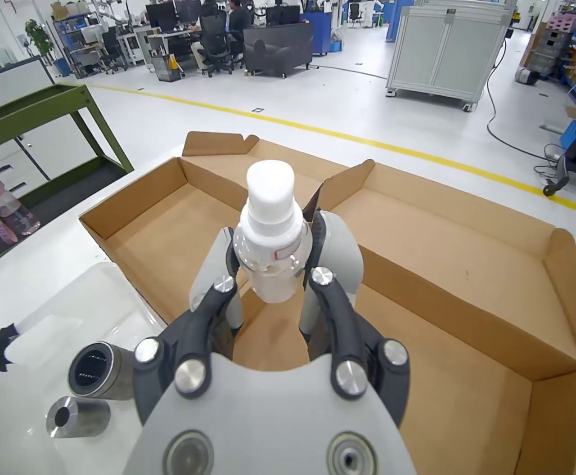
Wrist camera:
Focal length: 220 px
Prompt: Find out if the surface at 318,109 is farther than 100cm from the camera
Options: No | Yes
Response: Yes

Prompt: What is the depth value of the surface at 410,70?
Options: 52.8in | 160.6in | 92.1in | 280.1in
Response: 92.1in

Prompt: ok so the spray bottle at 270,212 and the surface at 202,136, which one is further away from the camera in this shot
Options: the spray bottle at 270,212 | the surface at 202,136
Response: the surface at 202,136

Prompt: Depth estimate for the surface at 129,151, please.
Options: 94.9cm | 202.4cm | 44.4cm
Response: 202.4cm

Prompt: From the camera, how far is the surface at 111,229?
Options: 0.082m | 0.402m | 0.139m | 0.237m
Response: 0.402m

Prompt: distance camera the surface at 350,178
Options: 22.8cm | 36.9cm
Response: 36.9cm

